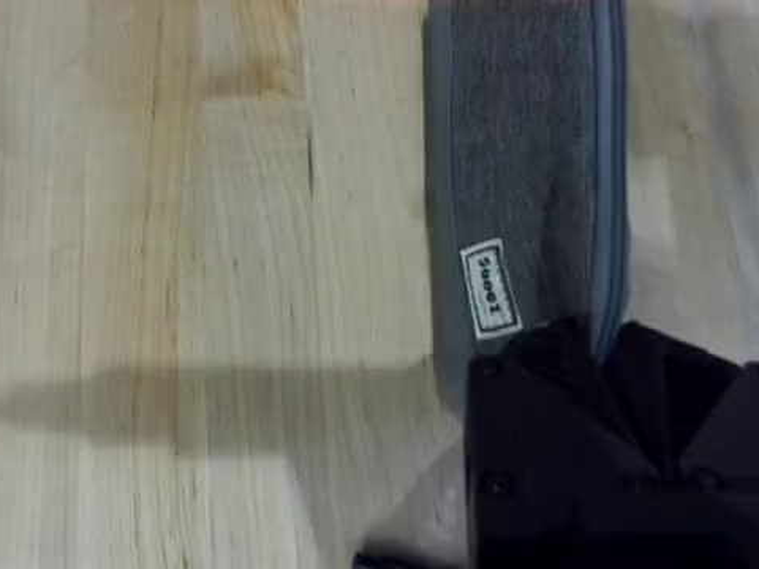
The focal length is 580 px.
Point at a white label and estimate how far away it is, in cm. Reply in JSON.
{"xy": [487, 288], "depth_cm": 22.8}
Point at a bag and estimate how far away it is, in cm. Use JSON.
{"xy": [524, 174], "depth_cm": 22.3}
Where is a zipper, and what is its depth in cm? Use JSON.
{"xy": [612, 158], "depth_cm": 20.3}
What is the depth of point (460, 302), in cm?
23.9
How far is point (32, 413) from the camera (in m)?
0.214
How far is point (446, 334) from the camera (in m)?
0.255
